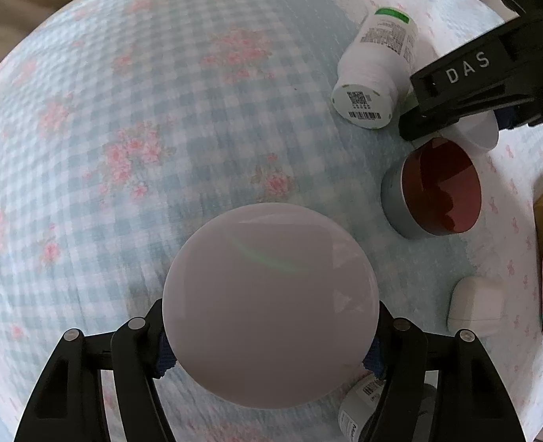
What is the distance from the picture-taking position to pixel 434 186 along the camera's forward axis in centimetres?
9.4

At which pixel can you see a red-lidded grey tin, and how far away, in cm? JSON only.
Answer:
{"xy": [434, 193], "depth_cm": 9.4}

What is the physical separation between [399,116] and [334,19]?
10.2cm

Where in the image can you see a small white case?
[476, 304]

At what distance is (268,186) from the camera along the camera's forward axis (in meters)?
0.117

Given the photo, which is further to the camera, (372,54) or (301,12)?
(301,12)

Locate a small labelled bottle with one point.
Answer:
(361, 411)

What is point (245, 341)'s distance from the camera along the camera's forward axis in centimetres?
6.4

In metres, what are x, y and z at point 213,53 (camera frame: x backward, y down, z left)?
(-0.131, -0.111, 0.038)

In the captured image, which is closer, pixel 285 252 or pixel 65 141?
pixel 285 252

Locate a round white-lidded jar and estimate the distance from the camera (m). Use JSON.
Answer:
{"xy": [270, 304], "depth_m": 0.066}

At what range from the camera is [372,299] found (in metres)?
0.068

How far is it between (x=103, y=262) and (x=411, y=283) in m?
0.166

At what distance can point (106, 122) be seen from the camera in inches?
4.70

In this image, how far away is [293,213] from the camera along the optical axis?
71 mm

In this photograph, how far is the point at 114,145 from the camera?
0.117 m

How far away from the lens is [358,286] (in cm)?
6.8

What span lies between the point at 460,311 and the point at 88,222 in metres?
0.227

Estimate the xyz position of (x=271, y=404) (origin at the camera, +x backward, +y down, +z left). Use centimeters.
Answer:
(-6.1, 5.8, 0.0)

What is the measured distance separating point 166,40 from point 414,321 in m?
0.249

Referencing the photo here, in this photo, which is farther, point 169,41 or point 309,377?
point 169,41
